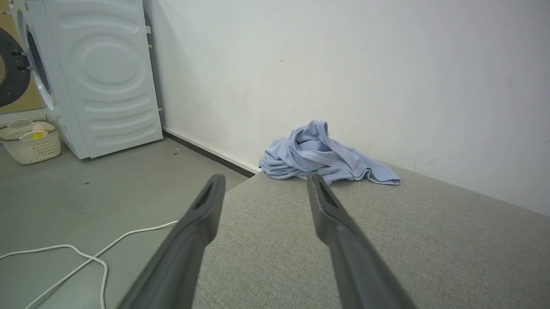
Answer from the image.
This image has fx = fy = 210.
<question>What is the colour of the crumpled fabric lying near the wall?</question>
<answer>Light blue</answer>
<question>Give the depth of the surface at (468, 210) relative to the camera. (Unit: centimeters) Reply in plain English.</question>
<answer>35.6 centimetres, roughly.</answer>
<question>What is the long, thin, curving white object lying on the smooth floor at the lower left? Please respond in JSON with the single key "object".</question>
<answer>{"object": "cable"}</answer>
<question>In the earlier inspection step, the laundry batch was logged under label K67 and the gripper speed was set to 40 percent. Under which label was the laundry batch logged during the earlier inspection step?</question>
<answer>The laundry batch was logged under label K67.</answer>
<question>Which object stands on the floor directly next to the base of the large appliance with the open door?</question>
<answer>A small basket</answer>
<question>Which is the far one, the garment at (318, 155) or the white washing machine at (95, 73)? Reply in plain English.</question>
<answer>It's the white washing machine.</answer>
